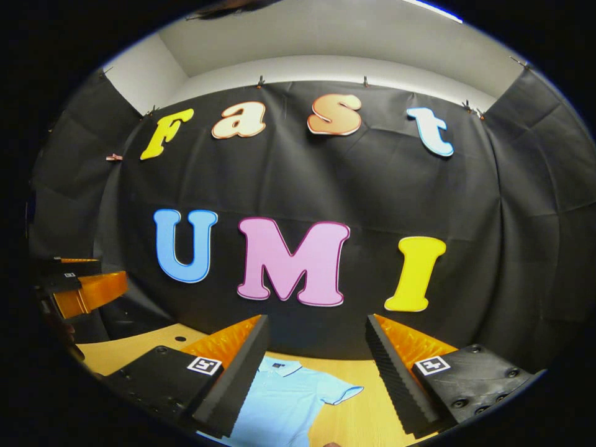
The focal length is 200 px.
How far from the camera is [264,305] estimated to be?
2.013 feet

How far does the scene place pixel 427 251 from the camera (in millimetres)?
516

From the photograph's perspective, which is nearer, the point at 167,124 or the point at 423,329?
the point at 423,329

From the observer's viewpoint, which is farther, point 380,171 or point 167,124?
point 167,124

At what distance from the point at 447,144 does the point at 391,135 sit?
0.234 metres

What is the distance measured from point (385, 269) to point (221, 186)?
60.9cm

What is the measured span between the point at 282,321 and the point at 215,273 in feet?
0.973

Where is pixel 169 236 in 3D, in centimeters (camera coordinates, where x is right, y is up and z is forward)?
(-48.9, -5.2, 64.0)

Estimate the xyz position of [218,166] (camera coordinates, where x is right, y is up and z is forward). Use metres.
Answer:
(-0.283, 0.229, 0.642)

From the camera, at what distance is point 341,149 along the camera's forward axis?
0.589 m

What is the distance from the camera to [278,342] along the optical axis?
62.9cm

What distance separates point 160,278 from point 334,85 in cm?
116.9

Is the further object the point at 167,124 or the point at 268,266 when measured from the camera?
the point at 167,124

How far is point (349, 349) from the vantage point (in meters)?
0.585

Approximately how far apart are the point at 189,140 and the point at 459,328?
1.364 m

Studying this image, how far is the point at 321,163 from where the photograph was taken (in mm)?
600

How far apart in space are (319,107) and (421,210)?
55.7 centimetres

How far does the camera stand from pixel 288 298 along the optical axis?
0.597 m

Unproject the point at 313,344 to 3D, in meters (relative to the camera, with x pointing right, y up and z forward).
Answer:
(0.046, -0.503, 0.606)

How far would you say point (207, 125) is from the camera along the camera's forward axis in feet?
2.187

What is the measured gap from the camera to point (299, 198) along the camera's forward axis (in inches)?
23.42
